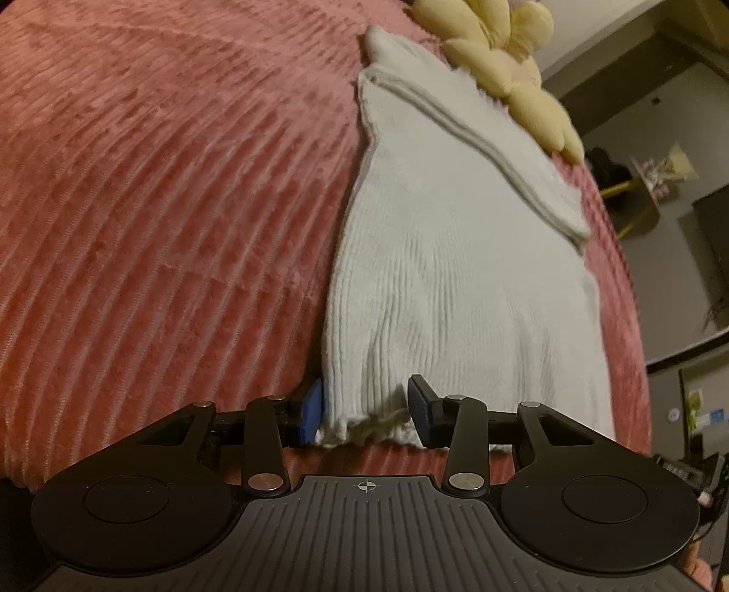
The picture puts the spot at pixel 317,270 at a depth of 17.7 centimeters.
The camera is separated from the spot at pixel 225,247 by 15.7 centimeters.
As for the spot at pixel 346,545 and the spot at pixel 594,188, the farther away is the spot at pixel 594,188.
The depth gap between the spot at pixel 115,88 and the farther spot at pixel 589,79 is 249.6 centimeters.
